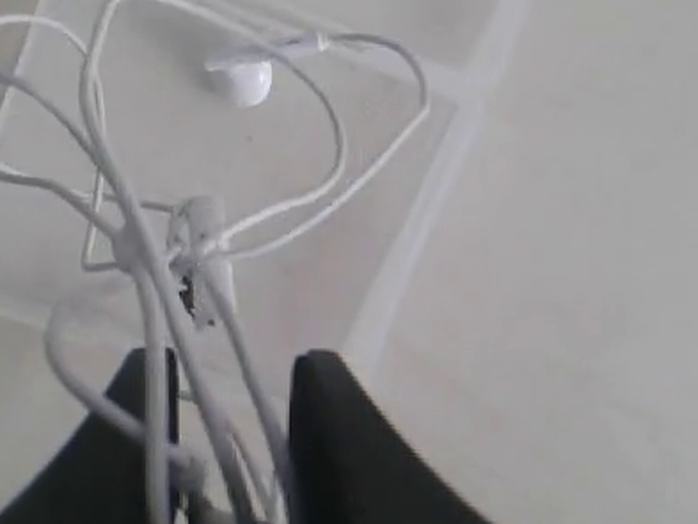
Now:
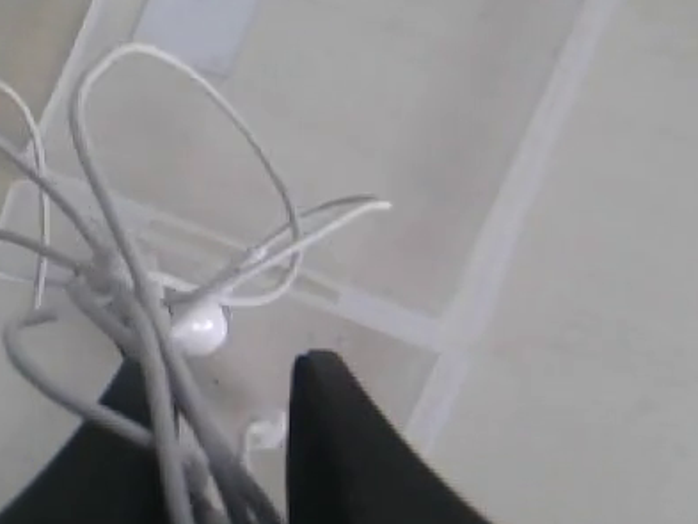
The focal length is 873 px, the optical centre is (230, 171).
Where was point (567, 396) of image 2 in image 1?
[576, 145]
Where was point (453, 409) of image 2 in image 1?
[470, 158]
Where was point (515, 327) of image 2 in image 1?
[530, 81]
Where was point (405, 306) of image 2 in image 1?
[427, 63]
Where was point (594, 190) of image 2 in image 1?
out of view
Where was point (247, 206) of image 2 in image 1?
out of view
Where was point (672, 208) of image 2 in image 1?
out of view
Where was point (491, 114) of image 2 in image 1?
out of view
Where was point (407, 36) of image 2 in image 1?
out of view
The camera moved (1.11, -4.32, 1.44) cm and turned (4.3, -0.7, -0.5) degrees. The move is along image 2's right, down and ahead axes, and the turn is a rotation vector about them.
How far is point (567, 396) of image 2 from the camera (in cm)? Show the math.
Same point in image 1: (576, 145)
Lens distortion: small
Without the rotation = (576, 145) rotated by (-4.3, 0.7, 0.5) degrees = (589, 214)
Shift in y = 214 - 396 = -182 px
Pixels from centre = 214 - 171 = 43 px
Depth = (focal length * move down - pixels from centre * move ahead) / shift = (873 * (-4.32) - 43 * 1.44) / (-182) = (-3771.36 - 61.92) / (-182) = -3833.28 / (-182) = 21.1 cm
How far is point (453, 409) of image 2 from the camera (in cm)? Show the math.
Same point in image 1: (470, 158)
Lens distortion: small
Without the rotation = (470, 158) rotated by (-4.3, 0.7, 0.5) degrees = (482, 226)
Shift in y = 226 - 409 = -183 px
Pixels from centre = 226 - 171 = 55 px
Depth = (focal length * move down - pixels from centre * move ahead) / shift = (873 * (-4.32) - 55 * 1.44) / (-183) = (-3771.36 - 79.2) / (-183) = -3850.56 / (-183) = 21.0 cm
